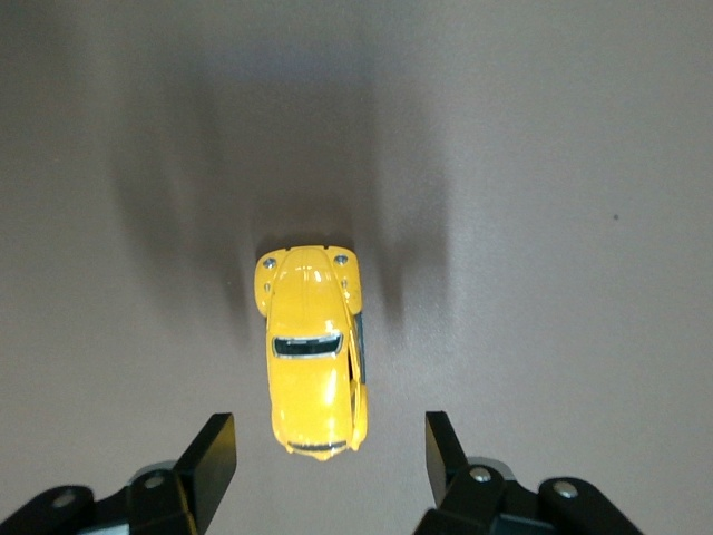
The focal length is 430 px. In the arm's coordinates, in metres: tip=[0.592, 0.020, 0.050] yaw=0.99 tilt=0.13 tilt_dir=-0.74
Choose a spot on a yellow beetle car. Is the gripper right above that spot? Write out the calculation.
Yellow beetle car: at (308, 287)
Spot straight below the gripper: (331, 422)
Error right in the image ≈ -0.008 m
Error up in the image ≈ 0.054 m
Image right, in the arm's axes = (cos(yaw), sin(yaw)) = (cos(0.99), sin(0.99)) = (0.549, 0.836)
Image up, in the arm's axes = (-sin(yaw), cos(yaw)) = (-0.836, 0.549)
Move = error right * image right + error up * image up = -0.008 * (0.549, 0.836) + 0.054 * (-0.836, 0.549) = (-0.050, 0.023) m
New position = tip + move = (0.592, 0.020) + (-0.050, 0.023) = (0.542, 0.043) m
Length of the move = sqrt((-0.050)^2 + 0.023^2) = 0.055 m
Lined up (within 0.02 m)? 0.055 >= 0.02, so no
